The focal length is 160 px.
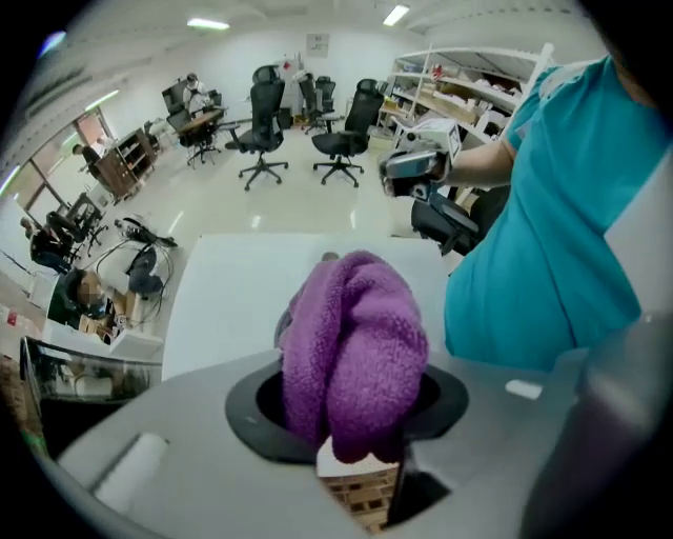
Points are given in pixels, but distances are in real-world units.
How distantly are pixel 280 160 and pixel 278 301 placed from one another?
249.1cm

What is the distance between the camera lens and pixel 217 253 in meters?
0.423

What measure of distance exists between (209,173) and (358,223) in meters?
2.441

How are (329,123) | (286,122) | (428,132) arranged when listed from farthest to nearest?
(286,122) → (329,123) → (428,132)

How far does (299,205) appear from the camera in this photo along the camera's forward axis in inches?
64.42

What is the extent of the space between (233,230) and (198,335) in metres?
1.416

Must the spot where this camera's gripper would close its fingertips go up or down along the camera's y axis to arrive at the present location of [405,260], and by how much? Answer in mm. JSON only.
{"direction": "up", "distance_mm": 75}

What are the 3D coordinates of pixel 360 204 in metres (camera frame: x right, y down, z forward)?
(0.233, -0.710, 1.728)

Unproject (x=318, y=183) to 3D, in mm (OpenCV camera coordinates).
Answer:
(-269, -1045, 1845)

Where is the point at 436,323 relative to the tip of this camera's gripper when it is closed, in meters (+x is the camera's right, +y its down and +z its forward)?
(0.268, 0.107, 0.287)

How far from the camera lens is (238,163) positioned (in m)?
1.975

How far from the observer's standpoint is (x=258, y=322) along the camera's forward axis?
357 mm

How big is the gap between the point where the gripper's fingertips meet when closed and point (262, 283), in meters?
0.366

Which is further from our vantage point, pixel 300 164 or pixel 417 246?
pixel 300 164

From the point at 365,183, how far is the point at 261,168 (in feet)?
4.481

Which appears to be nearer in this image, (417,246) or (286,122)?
(417,246)

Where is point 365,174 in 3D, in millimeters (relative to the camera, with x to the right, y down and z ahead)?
(361, -1306, 2033)

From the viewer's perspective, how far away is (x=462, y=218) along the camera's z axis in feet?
2.407

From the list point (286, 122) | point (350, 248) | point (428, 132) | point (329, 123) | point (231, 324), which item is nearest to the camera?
point (428, 132)

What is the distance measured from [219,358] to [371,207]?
5.909ft

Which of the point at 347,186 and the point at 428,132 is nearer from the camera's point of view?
the point at 428,132

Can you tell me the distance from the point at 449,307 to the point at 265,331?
1.644 ft

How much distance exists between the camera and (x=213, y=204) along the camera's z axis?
61.25 inches

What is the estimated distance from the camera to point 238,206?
156.6cm

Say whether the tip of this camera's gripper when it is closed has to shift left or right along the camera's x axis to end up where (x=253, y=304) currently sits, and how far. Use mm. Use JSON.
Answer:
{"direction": "left", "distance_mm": 229}

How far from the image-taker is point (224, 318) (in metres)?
0.347

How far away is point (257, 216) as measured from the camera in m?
1.521
